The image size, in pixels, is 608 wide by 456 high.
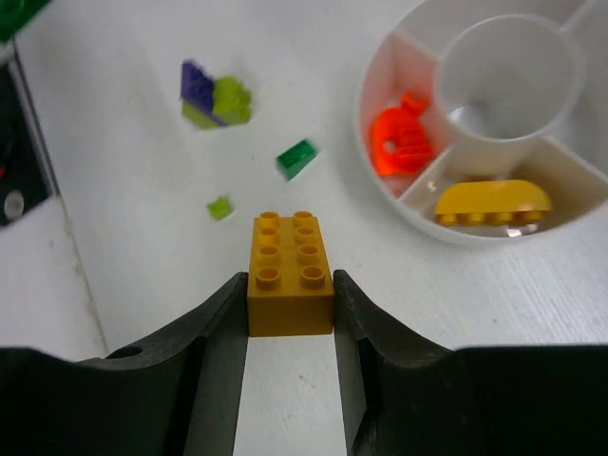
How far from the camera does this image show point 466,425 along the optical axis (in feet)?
0.112

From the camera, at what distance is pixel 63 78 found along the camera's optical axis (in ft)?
1.395

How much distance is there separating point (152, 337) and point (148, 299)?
299mm

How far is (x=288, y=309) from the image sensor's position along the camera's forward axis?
0.437ft

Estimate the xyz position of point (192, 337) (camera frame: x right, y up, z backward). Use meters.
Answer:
(-0.025, -0.024, -0.083)

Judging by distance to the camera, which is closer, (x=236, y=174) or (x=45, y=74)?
(x=236, y=174)

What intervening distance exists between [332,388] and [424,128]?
209mm

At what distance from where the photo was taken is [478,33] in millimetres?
182

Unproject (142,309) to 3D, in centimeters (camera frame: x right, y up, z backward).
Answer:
(-15.7, -7.5, -35.8)

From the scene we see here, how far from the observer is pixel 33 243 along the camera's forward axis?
409 millimetres

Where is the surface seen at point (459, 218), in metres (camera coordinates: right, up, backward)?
(0.096, 0.008, -0.235)

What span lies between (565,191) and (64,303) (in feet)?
1.461

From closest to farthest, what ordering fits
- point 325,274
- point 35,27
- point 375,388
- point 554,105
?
point 375,388 → point 325,274 → point 554,105 → point 35,27

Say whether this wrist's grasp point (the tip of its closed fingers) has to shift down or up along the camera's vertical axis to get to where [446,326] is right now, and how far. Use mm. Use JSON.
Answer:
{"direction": "down", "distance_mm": 52}

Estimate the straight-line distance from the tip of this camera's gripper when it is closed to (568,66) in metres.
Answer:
0.156

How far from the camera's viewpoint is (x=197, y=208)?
35.2cm

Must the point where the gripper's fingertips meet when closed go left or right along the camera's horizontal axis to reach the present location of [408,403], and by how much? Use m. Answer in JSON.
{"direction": "right", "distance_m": 0.019}

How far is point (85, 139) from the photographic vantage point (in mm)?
404

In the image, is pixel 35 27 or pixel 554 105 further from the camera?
pixel 35 27

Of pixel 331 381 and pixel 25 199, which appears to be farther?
pixel 25 199

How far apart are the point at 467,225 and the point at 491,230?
0.014 m

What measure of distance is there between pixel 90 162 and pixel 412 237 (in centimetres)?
33.9

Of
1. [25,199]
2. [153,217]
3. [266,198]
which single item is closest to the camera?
[266,198]

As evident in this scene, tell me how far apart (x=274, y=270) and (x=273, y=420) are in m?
0.222

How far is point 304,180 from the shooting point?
0.324 m

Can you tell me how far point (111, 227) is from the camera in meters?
0.380

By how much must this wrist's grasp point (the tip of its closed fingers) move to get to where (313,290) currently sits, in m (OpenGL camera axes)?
(0.008, -0.002, 0.016)
